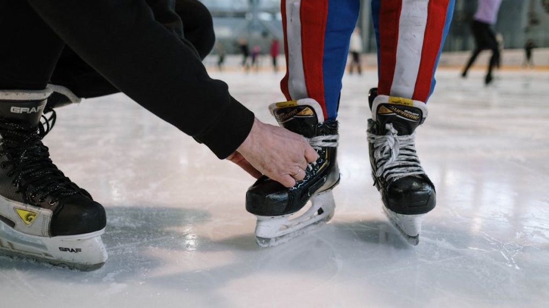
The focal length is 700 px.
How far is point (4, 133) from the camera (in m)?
0.984
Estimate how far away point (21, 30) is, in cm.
91.8
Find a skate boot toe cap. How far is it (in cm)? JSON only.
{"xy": [78, 216], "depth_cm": 94.3}
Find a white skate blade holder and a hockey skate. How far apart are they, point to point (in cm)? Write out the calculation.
White skate blade holder: pixel (296, 224), depth ≈ 111.0 cm
Hockey skate: pixel (399, 162), depth ≈ 108.9 cm
Offset in the image plane ≈ 19.0 cm
Depth offset = 111.0 - 108.9 = 2.1 cm
Straight-line distance = √(offset in the image plane² + depth offset²) = √(19.0² + 2.1²) = 19.1 cm
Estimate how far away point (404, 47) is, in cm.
109.5
